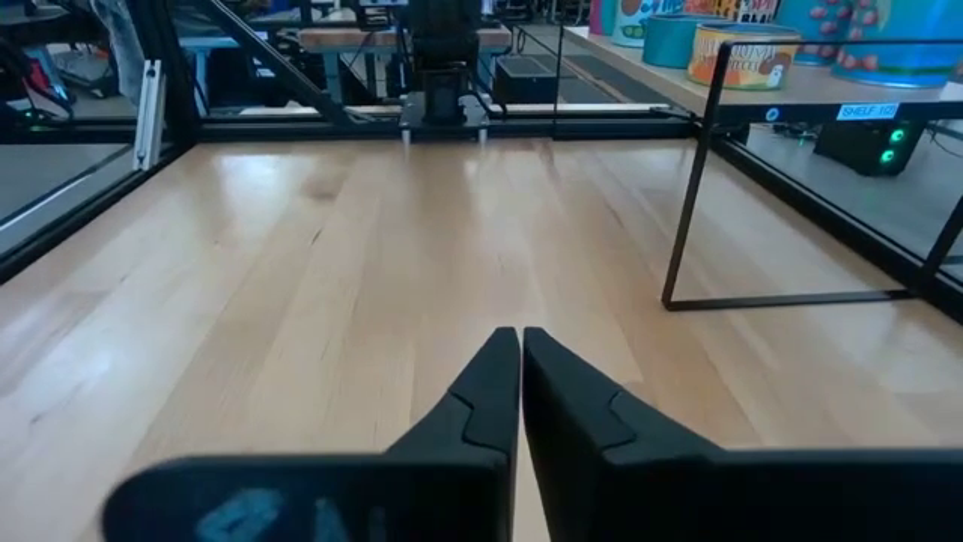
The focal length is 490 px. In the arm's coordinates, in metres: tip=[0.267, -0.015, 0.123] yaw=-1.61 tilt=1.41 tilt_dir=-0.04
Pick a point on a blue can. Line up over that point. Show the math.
Blue can: at (670, 38)
Going straight down, the gripper lands: below the picture
Offset right in the picture ≈ 0.132 m
Offset up in the picture ≈ 0.317 m
Picture right, in the arm's axes = (cos(yaw), sin(yaw)) = (cos(-1.61), sin(-1.61)) = (-0.039, -0.999)
Picture up, in the arm's axes = (-sin(yaw), cos(yaw)) = (0.999, -0.039)
Move = offset right * picture right + offset up * picture up = 0.132 * (-0.039, -0.999) + 0.317 * (0.999, -0.039) = (0.312, -0.144) m
New position = tip + move = (0.267, -0.015) + (0.312, -0.144) = (0.579, -0.159) m
Length of the move = sqrt(0.312^2 + (-0.144)^2) = 0.344 m
Lined up already (within 0.02 m)? 0.344 >= 0.02, so no
